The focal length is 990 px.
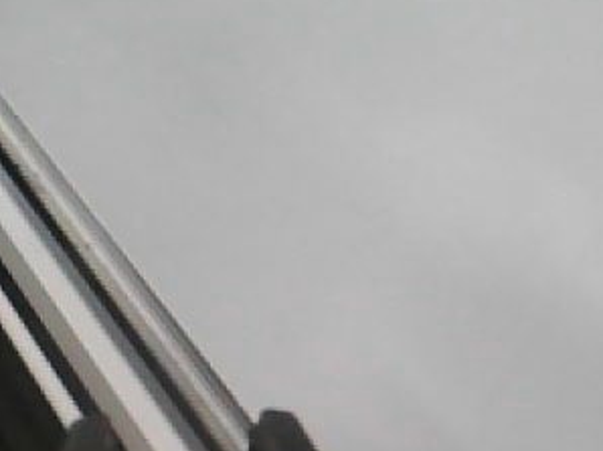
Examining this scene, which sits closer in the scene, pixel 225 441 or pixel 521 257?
pixel 521 257

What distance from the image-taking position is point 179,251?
35.0 centimetres

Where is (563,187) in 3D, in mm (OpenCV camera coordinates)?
(58, -9, 231)

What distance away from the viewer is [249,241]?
319 mm

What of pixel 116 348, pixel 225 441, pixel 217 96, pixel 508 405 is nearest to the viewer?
pixel 508 405

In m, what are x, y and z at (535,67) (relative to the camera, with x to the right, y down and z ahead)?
(0.052, -0.035, 0.230)

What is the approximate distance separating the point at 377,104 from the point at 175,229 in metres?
0.110

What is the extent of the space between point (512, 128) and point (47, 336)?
296 millimetres

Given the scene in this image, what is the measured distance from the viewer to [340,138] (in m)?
0.280

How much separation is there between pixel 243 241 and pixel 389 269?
62 mm

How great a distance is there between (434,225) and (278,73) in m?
0.069

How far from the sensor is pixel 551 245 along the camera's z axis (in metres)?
0.237

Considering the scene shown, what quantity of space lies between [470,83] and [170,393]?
198mm

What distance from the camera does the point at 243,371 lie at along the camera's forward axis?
33.5 centimetres

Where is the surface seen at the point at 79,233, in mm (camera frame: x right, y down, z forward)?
(-90, 3, 396)

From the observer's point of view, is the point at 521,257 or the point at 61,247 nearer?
the point at 521,257

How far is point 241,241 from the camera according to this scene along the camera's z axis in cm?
32.2

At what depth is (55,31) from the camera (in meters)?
0.387

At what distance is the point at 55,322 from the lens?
428 millimetres

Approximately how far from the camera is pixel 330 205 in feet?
0.946

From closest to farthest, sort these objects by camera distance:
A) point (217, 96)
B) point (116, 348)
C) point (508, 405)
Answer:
point (508, 405) < point (217, 96) < point (116, 348)

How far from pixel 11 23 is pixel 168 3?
11.8 cm

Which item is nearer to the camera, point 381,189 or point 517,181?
point 517,181
